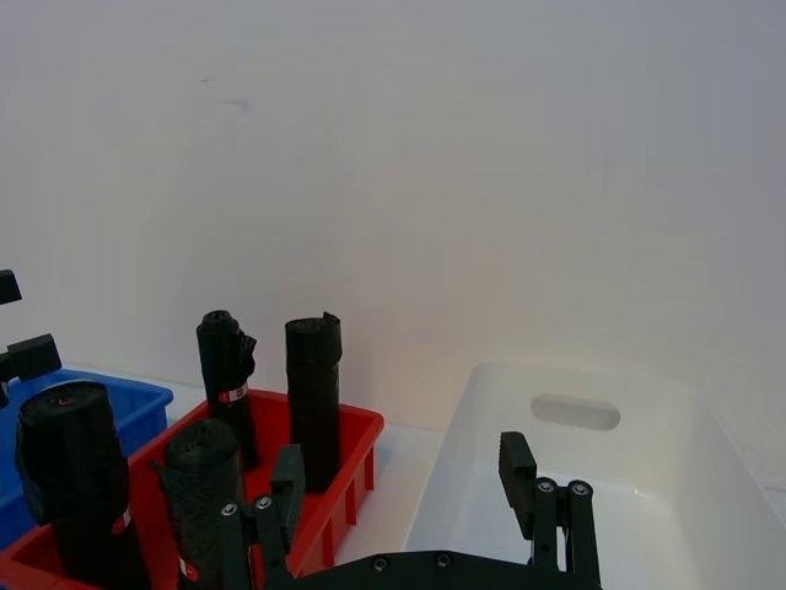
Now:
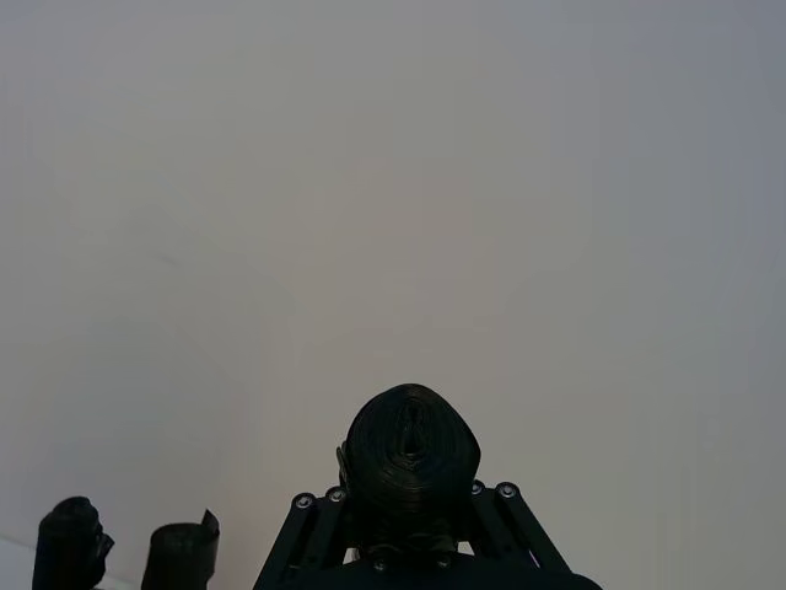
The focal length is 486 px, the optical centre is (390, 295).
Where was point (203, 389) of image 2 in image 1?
[296, 221]
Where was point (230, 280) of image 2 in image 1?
[300, 111]
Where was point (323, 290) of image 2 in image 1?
[389, 98]
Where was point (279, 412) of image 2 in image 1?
[368, 227]
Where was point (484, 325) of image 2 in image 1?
[553, 93]
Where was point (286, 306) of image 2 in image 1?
[357, 123]
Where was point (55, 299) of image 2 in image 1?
[152, 169]
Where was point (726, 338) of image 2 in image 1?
out of view
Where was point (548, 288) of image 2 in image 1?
[616, 36]
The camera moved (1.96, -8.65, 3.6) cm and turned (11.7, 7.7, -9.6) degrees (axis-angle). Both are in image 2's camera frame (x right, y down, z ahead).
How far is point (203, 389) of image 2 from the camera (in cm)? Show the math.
Same point in image 1: (296, 221)
Lens distortion: small
With the camera's turn undone = (296, 221) rotated by (-11.7, -7.7, 9.6) degrees = (234, 299)
Shift in y = 299 - 389 = -90 px
Pixels from centre = 299 - 295 = 4 px
Depth = (focal length · move down - pixels from centre · move ahead) / shift = (486 · (-8.65) - 4 · 3.6) / (-90) = (-4203.9 - 14.4) / (-90) = -4218.3 / (-90) = 46.9 cm
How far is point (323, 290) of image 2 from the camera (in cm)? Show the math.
Same point in image 1: (389, 98)
Lens distortion: small
With the camera's turn undone = (389, 98) rotated by (-11.7, -7.7, 9.6) degrees = (349, 202)
Shift in y = 202 - 290 = -88 px
Pixels from centre = 202 - 295 = -93 px
Depth = (focal length · move down - pixels from centre · move ahead) / shift = (486 · (-8.65) - (-93) · 3.6) / (-88) = (-4203.9 - (-334.8)) / (-88) = -3869.1 / (-88) = 44.0 cm
